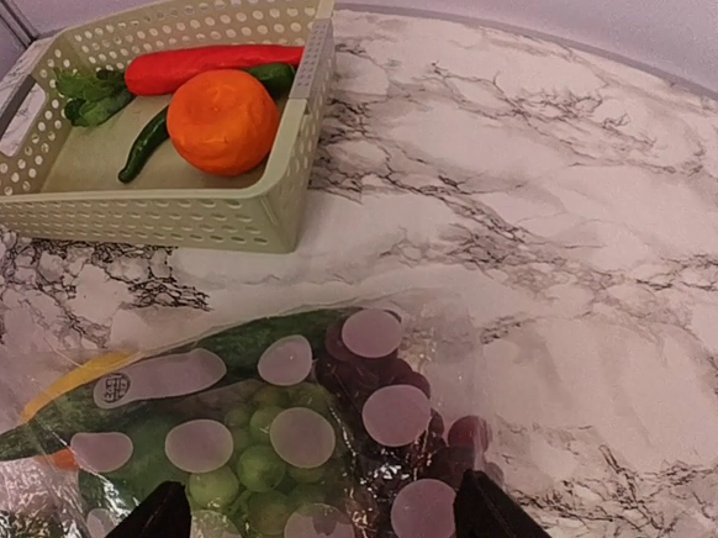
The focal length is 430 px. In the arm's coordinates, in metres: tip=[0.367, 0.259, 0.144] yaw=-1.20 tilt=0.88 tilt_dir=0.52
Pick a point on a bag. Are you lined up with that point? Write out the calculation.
Bag: pixel (321, 432)
Going straight down, the gripper lands at: (347, 487)
Offset right in the picture ≈ -0.011 m
Offset up in the picture ≈ 0.021 m
Picture right, in the arm's axes = (cos(yaw), sin(yaw)) = (cos(-1.20), sin(-1.20)) = (0.362, -0.932)
Picture up, in the arm's axes = (-sin(yaw), cos(yaw)) = (0.932, 0.362)
Move = offset right * picture right + offset up * picture up = -0.011 * (0.362, -0.932) + 0.021 * (0.932, 0.362) = (0.016, 0.018) m
Goal = tip + move = (0.367, 0.259) + (0.016, 0.018) = (0.383, 0.277) m
Distance to move = sqrt(0.016^2 + 0.018^2) = 0.024 m
Lined up (within 0.02 m)? 0.024 >= 0.02, so no
